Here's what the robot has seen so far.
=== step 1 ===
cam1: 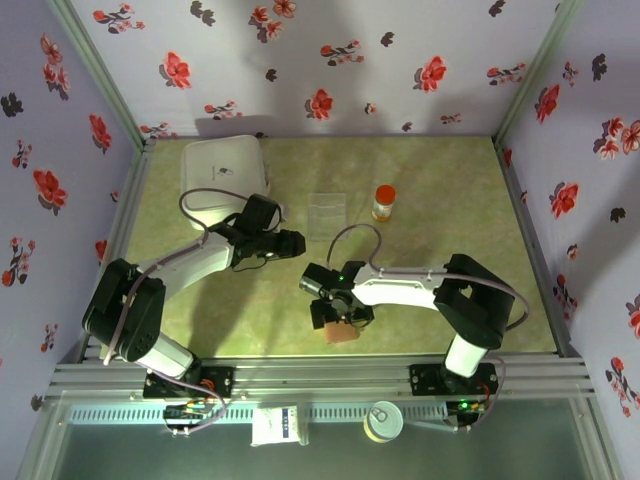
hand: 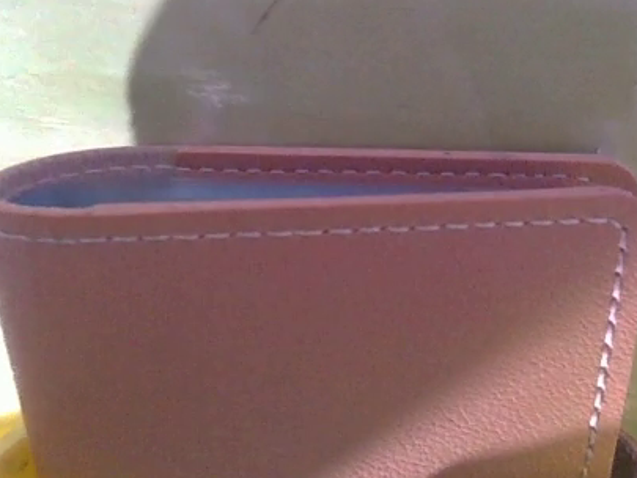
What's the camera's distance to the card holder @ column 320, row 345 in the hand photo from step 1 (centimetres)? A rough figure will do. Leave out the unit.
7
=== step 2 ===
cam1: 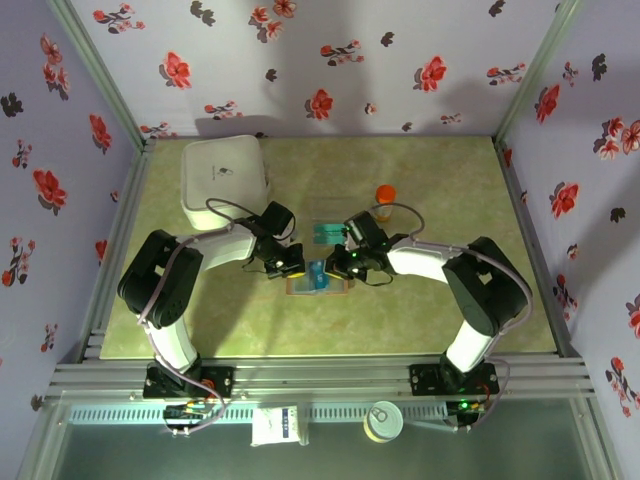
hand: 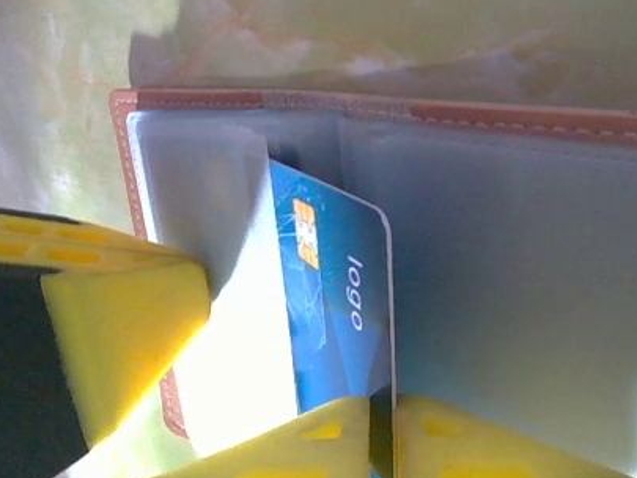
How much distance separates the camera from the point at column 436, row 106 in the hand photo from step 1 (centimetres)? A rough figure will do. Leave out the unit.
8
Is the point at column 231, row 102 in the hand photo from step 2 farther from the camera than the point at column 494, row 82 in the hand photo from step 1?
yes
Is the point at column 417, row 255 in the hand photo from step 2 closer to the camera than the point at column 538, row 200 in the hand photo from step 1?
no
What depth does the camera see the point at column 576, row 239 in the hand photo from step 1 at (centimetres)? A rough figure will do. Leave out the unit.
6
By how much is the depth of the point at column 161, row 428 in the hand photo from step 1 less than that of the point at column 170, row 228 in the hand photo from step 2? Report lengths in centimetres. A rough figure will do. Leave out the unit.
9
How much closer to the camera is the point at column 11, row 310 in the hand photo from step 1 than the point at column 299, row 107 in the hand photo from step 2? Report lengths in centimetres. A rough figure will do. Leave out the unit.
6
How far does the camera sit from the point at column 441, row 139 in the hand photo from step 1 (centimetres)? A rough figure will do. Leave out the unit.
8
